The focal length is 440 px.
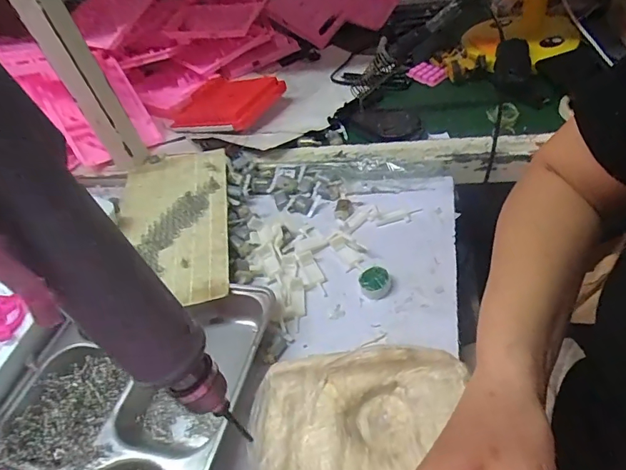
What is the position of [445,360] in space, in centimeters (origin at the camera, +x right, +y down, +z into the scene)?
(11.1, 10.6, 36.4)

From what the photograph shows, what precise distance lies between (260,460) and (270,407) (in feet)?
0.14

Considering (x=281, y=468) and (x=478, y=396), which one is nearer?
(x=478, y=396)

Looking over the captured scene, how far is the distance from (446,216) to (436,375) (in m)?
0.22

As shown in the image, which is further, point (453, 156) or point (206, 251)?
point (453, 156)

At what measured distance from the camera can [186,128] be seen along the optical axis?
2.466ft

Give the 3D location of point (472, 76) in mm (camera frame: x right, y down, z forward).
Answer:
(259, -258, 700)

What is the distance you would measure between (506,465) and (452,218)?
0.34m

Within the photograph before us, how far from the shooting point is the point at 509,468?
209mm

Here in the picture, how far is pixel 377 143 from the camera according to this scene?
62.2 centimetres

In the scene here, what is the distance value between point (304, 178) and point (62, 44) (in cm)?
33.0

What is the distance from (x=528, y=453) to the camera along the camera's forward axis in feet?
0.70

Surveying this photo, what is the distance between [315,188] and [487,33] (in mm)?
461

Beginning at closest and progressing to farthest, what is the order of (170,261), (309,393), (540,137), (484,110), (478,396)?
(478,396), (309,393), (170,261), (540,137), (484,110)

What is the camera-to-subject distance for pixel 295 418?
0.37 metres

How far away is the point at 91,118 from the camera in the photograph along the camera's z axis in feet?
2.15

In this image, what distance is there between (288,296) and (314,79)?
499 mm

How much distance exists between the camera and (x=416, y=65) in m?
0.75

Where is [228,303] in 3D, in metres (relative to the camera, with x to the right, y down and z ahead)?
(-0.089, 0.074, 0.483)

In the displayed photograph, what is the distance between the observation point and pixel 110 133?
656 mm

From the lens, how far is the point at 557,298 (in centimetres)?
30.2

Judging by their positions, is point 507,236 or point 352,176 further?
point 352,176

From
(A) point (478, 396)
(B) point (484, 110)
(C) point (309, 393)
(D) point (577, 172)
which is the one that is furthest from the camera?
(B) point (484, 110)
